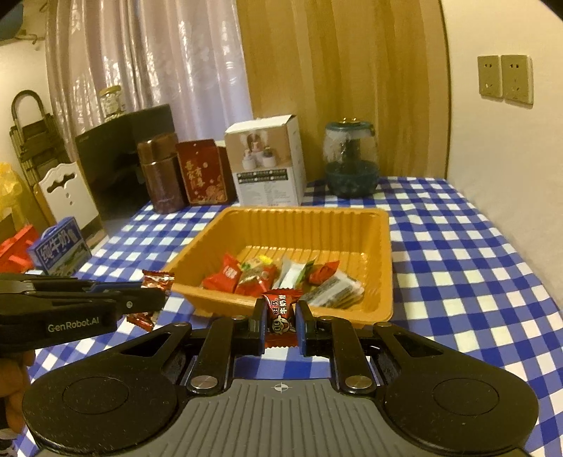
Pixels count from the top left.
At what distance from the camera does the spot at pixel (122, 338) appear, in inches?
11.6 in.
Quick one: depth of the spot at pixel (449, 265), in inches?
13.2 in.
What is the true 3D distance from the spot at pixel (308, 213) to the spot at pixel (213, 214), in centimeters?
27.3 cm.
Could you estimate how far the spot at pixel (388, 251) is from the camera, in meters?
0.287 m.
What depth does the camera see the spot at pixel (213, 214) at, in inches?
23.2 in.
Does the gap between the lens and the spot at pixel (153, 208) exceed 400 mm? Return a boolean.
True
